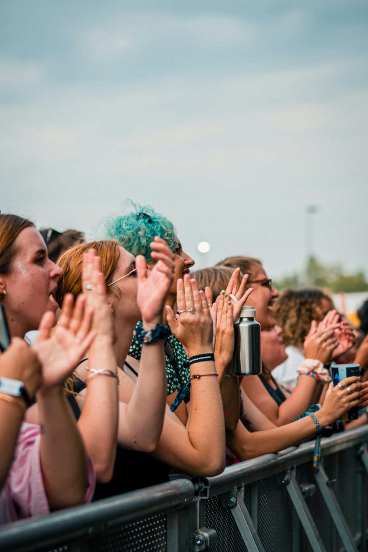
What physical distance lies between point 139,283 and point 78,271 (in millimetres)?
541

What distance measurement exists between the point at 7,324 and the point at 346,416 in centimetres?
229

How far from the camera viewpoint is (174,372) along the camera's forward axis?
2.90 meters

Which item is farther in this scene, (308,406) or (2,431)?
(308,406)

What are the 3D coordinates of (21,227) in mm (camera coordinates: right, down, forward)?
(-607, -181, 2152)

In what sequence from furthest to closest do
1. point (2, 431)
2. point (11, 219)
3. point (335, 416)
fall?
point (335, 416), point (11, 219), point (2, 431)

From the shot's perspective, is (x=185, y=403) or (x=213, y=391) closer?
(x=213, y=391)

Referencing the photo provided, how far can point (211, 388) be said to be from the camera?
2.21 m

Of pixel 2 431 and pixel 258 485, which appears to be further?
pixel 258 485

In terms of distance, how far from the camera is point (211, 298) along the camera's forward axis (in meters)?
2.68

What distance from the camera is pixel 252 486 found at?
2770 mm

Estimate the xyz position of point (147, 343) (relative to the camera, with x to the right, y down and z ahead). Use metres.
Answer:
(-0.12, 0.23, 1.93)

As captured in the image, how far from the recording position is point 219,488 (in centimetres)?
241

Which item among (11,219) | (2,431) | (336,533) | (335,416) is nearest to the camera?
(2,431)

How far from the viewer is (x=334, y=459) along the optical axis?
12.6ft

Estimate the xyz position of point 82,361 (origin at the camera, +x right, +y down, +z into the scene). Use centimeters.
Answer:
(-39, 33, 221)

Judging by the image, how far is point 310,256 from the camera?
4559cm

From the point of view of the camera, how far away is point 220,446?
2168mm

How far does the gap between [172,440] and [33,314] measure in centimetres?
71

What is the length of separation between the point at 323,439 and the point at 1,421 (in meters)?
2.69

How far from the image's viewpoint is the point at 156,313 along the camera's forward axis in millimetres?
1943

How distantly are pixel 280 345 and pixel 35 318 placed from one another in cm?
284

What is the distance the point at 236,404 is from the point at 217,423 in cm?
64
